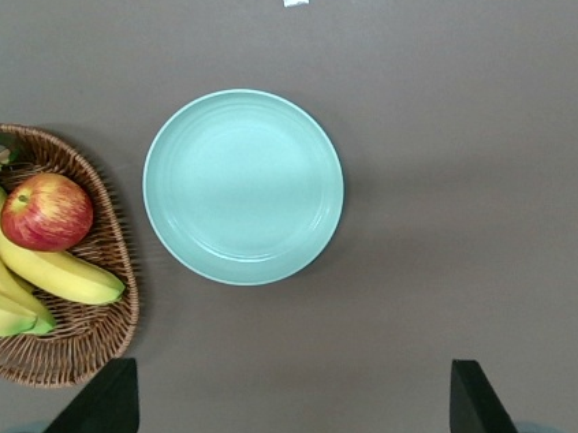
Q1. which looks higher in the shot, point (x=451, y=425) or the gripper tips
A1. the gripper tips

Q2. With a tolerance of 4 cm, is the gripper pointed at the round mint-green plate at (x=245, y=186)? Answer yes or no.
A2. no

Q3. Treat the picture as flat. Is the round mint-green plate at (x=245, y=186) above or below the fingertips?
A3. above

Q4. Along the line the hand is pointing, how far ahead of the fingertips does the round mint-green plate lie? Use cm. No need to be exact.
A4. 38

